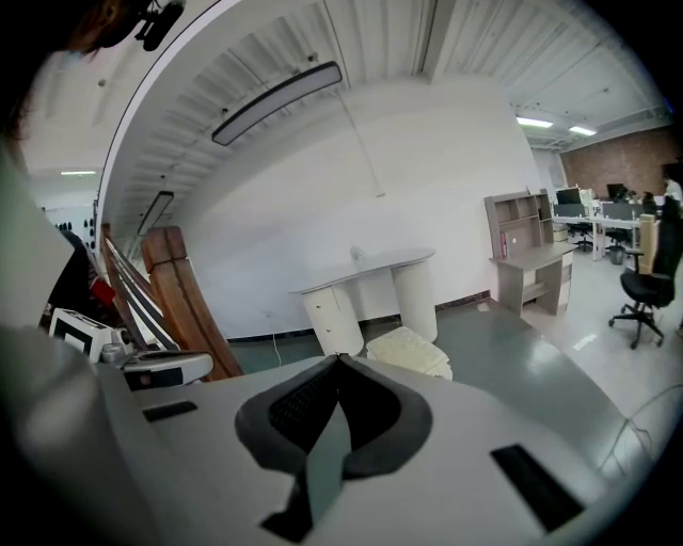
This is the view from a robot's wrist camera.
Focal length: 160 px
- Let me know the depth of point x=429, y=312. (Unit: m) Roughly is fine.
- About 1.1 m.
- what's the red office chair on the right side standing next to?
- The office chair on the right is black, not red, and it's near the desks.
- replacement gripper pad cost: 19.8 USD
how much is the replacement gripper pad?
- 19.8 USD
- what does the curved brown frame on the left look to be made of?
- Wood
- How far away does point x=391, y=225 sit from the point where this was shot? (Unit: m) Roughly is fine.
- About 1.4 m.
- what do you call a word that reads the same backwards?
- A palindrome
- How far away does point x=312, y=321 sit from the point where this was shot? (Unit: m) Roughly is fine.
- About 1.3 m.
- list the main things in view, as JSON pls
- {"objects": ["white table with rounded pedestals", "desk with hutch shelves", "black office chair", "cream padded seat or cushion", "curved wooden frame", "ceiling lights", "office desks", "monitors"]}
- Looking at this photo, is the point near x=412, y=350 farther from the camera than the dressing table near x=416, y=296? Write 1 for yes and 0 for no.
- 0
